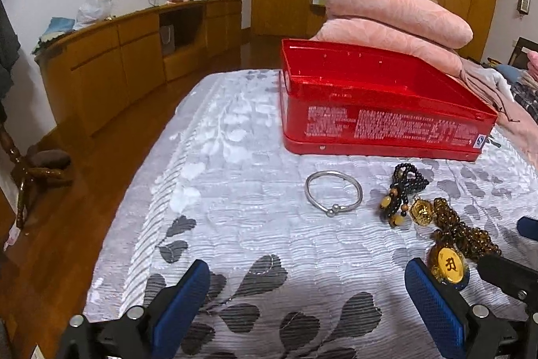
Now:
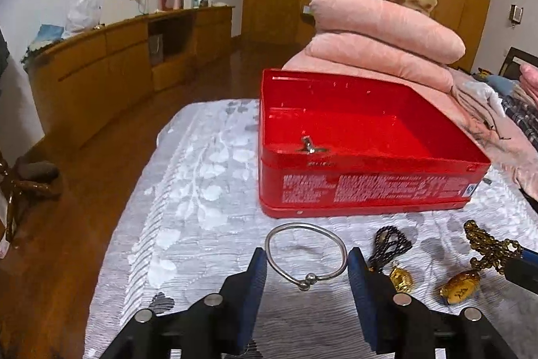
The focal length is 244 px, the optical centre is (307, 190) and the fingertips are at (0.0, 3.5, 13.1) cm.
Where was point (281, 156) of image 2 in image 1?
[306, 86]
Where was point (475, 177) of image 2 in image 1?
[484, 127]
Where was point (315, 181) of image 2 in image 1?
[337, 114]
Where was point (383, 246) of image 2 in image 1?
[402, 180]
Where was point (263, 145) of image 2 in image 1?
[289, 82]
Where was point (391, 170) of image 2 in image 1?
[406, 108]
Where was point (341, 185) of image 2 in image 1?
[360, 119]
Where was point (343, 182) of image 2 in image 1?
[362, 117]
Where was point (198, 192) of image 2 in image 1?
[223, 135]
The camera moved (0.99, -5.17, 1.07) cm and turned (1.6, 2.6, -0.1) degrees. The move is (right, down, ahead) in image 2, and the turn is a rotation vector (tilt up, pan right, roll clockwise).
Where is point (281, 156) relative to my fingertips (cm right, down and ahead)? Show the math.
In image 1: (306, 86)
Lens distortion: too large to triangulate
Depth by eye ~ 16.9 cm
Right of the camera = (x - centre x) * depth / focal length = (281 - 307) * 16.9 / 244 = -1.8 cm
Down from the camera = (y - centre y) * depth / focal length = (156 - 190) * 16.9 / 244 = -2.4 cm
From the fingertips = (right, down, depth) - fingertips = (-1.8, -2.4, 16.9) - (0.0, 3.5, 13.1) = (-1.8, -5.9, 3.8) cm
Between the fingers? no
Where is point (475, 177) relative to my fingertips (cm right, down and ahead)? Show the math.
In image 1: (484, 127)
Lens distortion: too large to triangulate
Depth by eye ~ 22.1 cm
Right of the camera ~ 18.4 cm
Down from the camera ~ -1.5 cm
From the fingertips = (right, down, depth) - fingertips = (18.4, -1.5, 22.1) - (0.0, 3.5, 13.1) = (18.4, -5.0, 9.0) cm
Between the fingers? no
